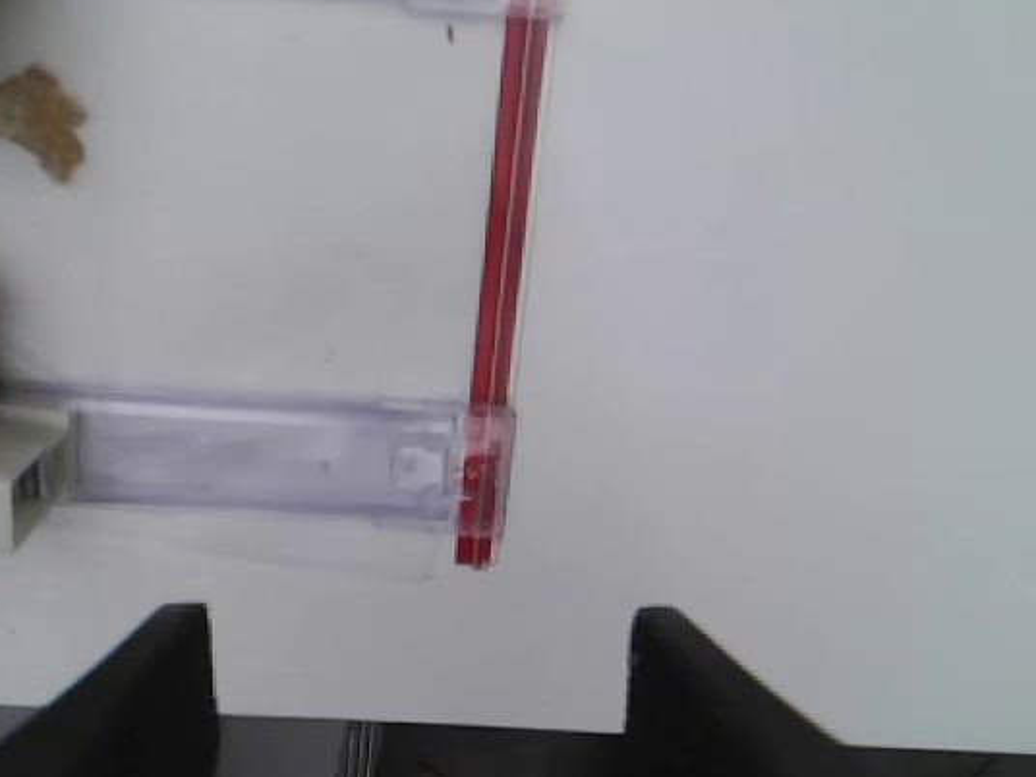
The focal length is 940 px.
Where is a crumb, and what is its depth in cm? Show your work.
Location: (33, 120)
Edge pixels: (20, 145), (61, 84)
Span in pixels = sqrt((61 - 20)^2 + (145 - 84)^2) = 73 px
Actual span: about 1.8 cm
Distance from the camera = focal length * actual span / span in pixels = 940 * 1.8 / 73 = 23.2 cm
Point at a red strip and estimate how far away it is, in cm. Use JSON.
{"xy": [505, 275], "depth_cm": 24.2}
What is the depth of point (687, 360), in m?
0.252
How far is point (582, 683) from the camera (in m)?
0.288
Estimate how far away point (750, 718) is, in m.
0.089
